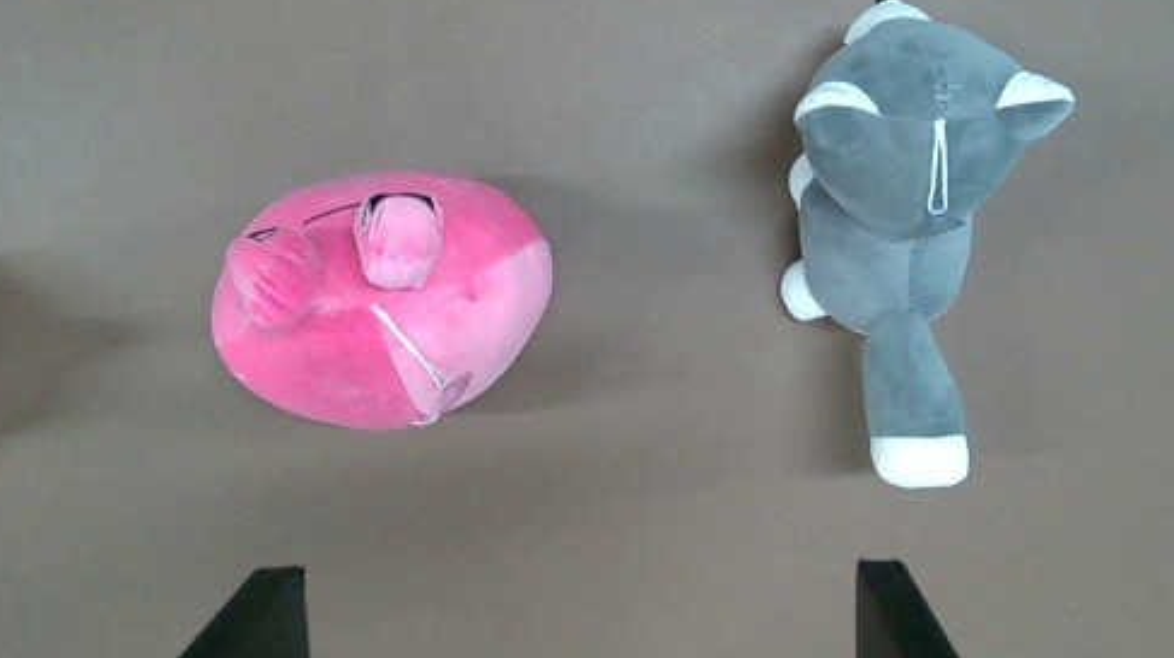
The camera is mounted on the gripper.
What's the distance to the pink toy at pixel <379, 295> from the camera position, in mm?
458
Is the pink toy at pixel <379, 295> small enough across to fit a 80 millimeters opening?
No
